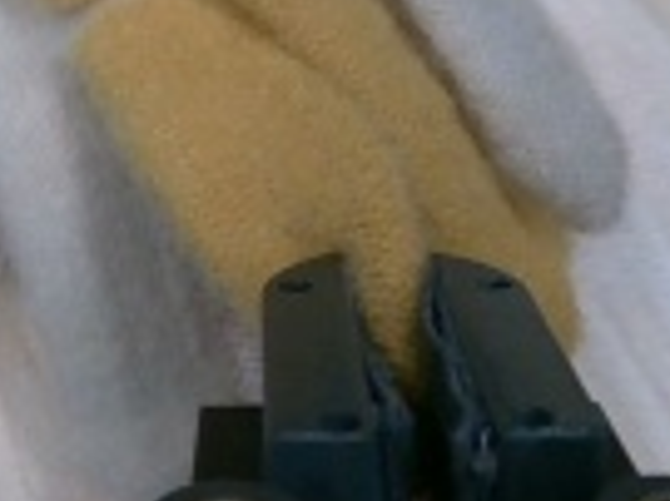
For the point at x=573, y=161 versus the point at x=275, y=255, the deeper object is the point at x=573, y=161.
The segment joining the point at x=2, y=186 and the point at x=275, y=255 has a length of 1.7 inches.
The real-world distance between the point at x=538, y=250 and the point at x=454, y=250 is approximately 0.8 inches.
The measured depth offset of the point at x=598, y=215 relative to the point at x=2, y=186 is 1.0 inches.
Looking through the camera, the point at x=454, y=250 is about 5.5 inches away.
